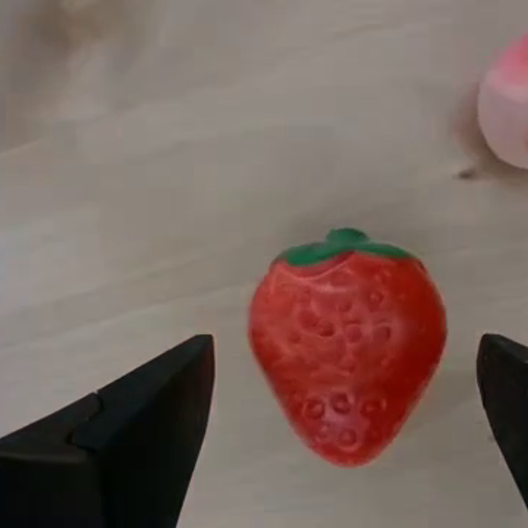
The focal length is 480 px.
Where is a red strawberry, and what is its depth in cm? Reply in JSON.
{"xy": [346, 345], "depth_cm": 9.0}
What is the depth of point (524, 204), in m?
0.124
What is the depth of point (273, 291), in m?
0.096
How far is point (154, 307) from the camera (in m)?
0.136
